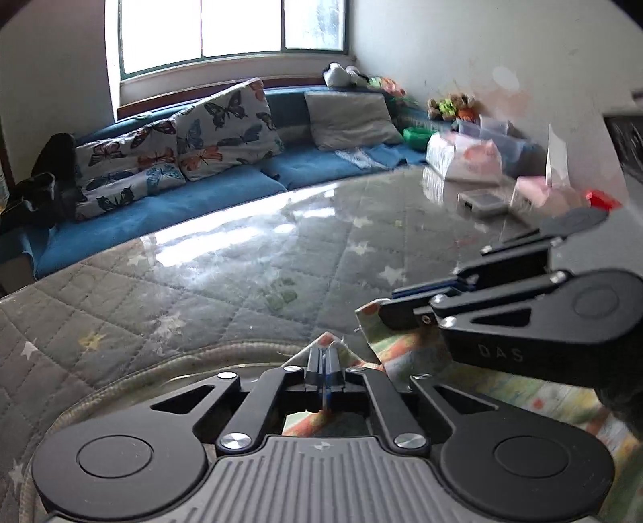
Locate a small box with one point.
x=482, y=201
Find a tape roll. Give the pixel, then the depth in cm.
I can't find the tape roll in this picture.
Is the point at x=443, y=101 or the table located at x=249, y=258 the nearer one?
Measured from the camera, the closer of the point at x=443, y=101 and the table located at x=249, y=258 is the table located at x=249, y=258.
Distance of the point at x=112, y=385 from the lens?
The point at x=112, y=385 appears at a camera distance of 15.6 cm.
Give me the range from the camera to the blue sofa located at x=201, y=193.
The estimated depth of the blue sofa located at x=201, y=193 from the camera is 116.5 cm.
